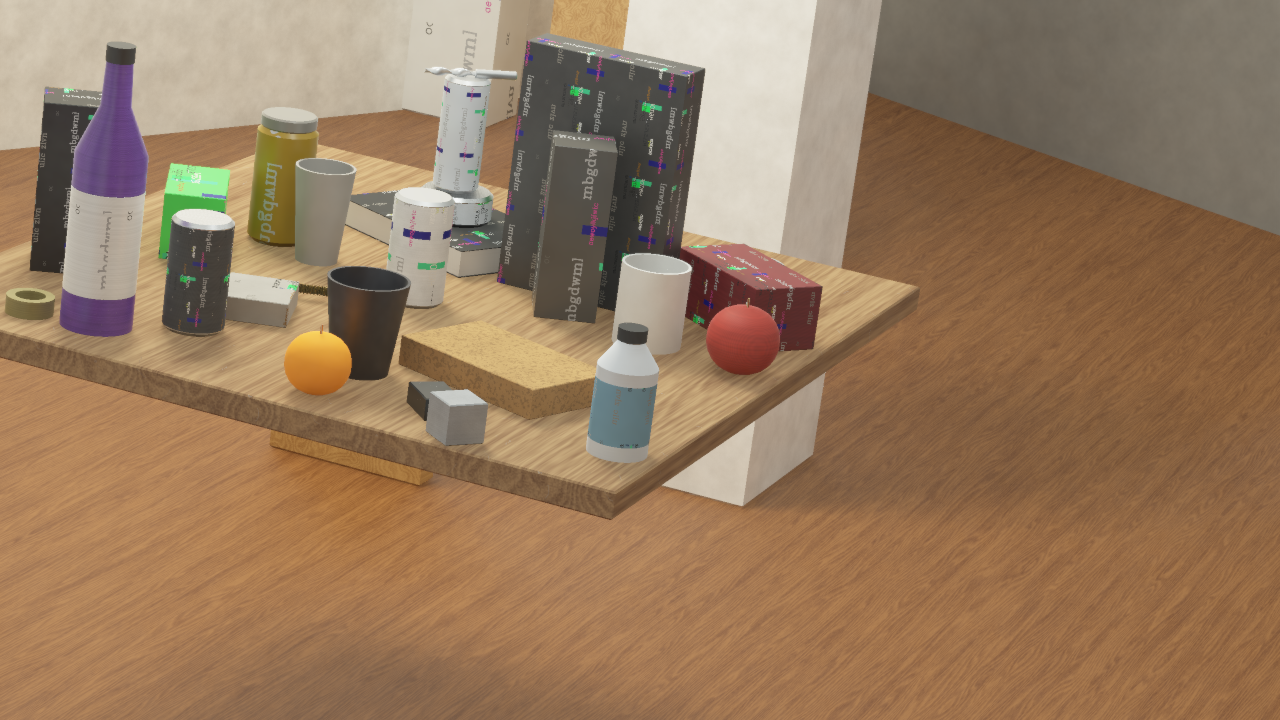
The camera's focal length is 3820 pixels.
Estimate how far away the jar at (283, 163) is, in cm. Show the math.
Actual size ≈ 15.8 cm
Edge pixels: (275, 246), (290, 108)
Size in pixels = √((290 - 275)² + (246 - 108)²) = 139 px
Distance = focal length · actual size / size in pixels = 3820 · 15.8 / 139 = 434.2 cm
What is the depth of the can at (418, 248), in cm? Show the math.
Actual size ≈ 13.2 cm
Edge pixels: (412, 308), (426, 188)
Size in pixels = √((426 - 412)² + (308 - 188)²) = 121 px
Distance = focal length · actual size / size in pixels = 3820 · 13.2 / 121 = 416.7 cm
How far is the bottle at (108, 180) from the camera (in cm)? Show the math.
Actual size ≈ 30.6 cm
Edge pixels: (95, 335), (121, 42)
Size in pixels = √((121 - 95)² + (335 - 42)²) = 294 px
Distance = focal length · actual size / size in pixels = 3820 · 30.6 / 294 = 397.6 cm
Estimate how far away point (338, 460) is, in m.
5.463
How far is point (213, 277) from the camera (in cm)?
397.3
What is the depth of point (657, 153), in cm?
421.2
